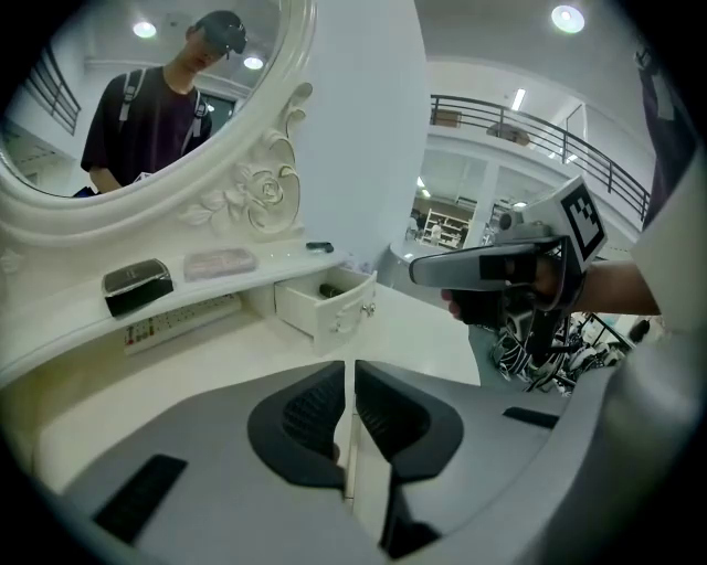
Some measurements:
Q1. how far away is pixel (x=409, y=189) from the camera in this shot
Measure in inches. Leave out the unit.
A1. 46.4

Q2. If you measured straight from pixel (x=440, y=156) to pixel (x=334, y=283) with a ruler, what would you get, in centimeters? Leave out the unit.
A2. 388.6

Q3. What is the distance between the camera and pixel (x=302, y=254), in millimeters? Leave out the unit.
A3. 274

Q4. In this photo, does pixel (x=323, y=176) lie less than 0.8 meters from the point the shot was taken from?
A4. Yep

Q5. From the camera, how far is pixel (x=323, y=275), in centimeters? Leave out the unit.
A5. 33.0

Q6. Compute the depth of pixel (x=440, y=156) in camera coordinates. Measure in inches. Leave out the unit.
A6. 105.5

